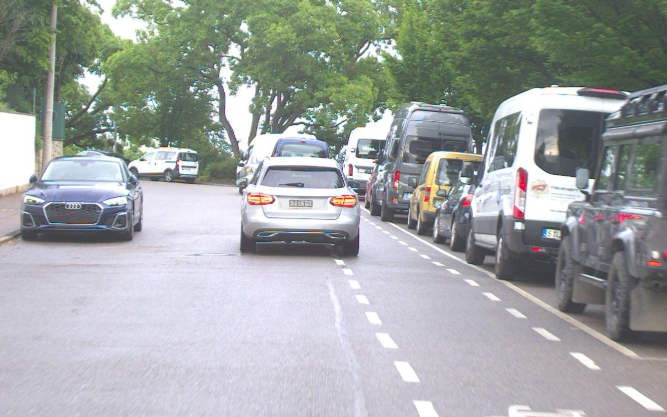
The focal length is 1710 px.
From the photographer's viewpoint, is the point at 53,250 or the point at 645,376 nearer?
the point at 645,376

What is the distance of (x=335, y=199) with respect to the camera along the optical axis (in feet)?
80.1

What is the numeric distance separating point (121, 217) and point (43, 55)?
26552mm

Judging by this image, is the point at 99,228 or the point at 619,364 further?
the point at 99,228

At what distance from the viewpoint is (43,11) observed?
5406 cm

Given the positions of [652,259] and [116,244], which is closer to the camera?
[652,259]

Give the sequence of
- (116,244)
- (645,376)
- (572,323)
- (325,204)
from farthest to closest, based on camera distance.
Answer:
(116,244)
(325,204)
(572,323)
(645,376)

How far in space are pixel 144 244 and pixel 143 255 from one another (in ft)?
9.57

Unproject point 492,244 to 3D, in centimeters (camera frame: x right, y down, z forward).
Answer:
(233, 52, 2513)

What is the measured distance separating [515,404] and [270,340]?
3.35 metres

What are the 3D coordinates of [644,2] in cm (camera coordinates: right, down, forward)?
(469, -308, 2565)

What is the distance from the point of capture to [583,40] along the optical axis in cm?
2306

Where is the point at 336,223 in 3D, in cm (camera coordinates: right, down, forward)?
(4, 22, 2433)

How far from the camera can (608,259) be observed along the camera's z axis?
1616 cm

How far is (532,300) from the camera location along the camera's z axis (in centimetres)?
1918

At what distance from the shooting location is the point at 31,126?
49.1m

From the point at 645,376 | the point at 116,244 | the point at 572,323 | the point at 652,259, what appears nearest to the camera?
the point at 645,376

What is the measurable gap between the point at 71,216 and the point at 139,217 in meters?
1.12

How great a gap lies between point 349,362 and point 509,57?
19.1 meters

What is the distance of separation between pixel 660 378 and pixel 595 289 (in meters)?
4.46

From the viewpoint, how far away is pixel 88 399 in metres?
10.6

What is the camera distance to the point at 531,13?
24.4 m

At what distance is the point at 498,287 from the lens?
21.1 m
